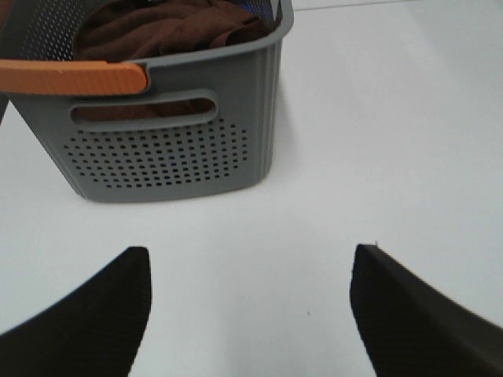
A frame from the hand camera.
> I want to know the distance between the gripper fingertips and the orange handle grip.
A: 9 inches
B: 14 inches
C: 21 inches
A
> I want to know the distance between the gripper fingertips and the basket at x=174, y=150.
A: 15 inches
B: 10 inches
B
